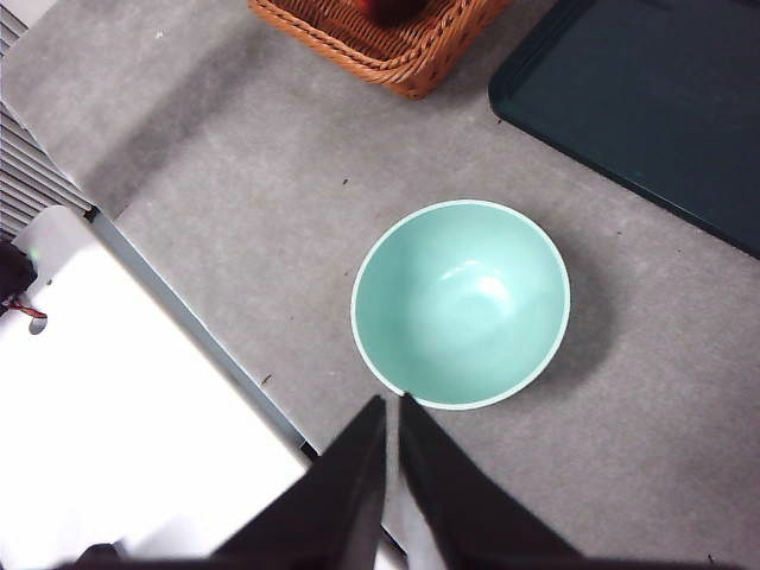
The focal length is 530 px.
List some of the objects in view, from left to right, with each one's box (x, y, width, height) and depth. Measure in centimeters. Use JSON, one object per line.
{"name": "brown wicker basket", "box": [248, 0, 264, 99], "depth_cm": 35.2}
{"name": "mint green bowl", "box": [350, 200, 220, 210], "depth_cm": 34.9}
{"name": "black tray", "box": [489, 0, 271, 256], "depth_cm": 35.1}

